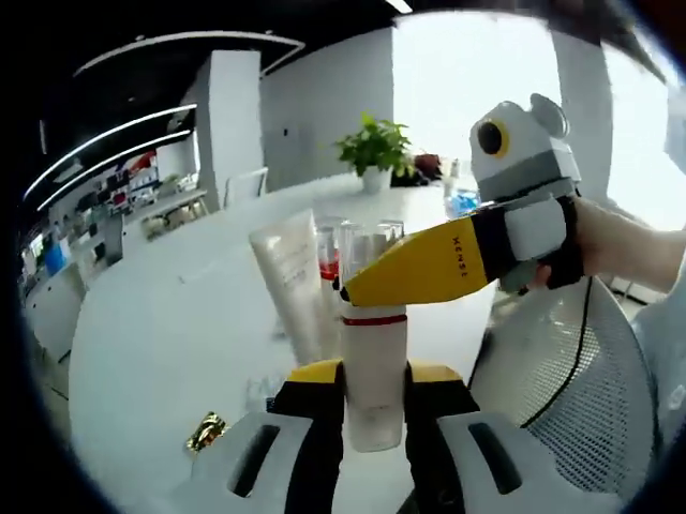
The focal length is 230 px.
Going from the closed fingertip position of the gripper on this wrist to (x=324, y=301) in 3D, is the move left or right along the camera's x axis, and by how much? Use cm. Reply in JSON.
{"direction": "left", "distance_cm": 3.5}

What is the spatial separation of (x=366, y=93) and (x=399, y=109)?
43.6 cm

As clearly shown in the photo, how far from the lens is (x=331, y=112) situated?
224.0cm

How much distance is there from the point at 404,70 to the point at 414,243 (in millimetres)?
2581

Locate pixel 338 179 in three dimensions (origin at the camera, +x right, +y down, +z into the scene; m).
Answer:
(-0.182, -0.548, 1.401)

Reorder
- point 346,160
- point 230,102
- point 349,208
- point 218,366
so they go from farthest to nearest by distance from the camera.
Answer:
point 230,102, point 346,160, point 349,208, point 218,366

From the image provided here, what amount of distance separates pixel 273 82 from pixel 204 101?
3.824ft

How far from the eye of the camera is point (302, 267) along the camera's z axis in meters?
0.172

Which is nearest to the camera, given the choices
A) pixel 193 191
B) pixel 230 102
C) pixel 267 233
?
pixel 267 233

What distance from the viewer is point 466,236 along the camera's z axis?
0.072 metres

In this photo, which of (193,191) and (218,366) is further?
(193,191)

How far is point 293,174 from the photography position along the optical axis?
9.382 ft

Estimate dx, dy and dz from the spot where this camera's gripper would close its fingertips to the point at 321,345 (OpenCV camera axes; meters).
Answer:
(-0.041, 0.028, 0.081)

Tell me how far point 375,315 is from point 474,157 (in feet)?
0.457

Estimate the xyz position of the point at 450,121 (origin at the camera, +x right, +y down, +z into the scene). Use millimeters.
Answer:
(813, -1369, 1771)

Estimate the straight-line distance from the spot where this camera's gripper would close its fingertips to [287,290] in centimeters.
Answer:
7.4

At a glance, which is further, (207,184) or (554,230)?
(207,184)

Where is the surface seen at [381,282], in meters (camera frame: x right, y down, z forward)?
(0.005, 0.006, 0.074)

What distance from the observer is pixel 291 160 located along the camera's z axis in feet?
9.084

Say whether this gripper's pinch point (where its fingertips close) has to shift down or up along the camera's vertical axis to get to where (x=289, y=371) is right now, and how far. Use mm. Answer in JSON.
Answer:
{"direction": "down", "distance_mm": 80}

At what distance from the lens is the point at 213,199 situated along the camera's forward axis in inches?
87.22

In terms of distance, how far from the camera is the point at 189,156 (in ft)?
11.599

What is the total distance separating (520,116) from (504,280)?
4.24 inches

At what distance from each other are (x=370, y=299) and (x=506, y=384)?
0.810 ft

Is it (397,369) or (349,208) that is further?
(349,208)

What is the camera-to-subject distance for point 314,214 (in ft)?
2.511

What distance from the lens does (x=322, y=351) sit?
0.209 meters
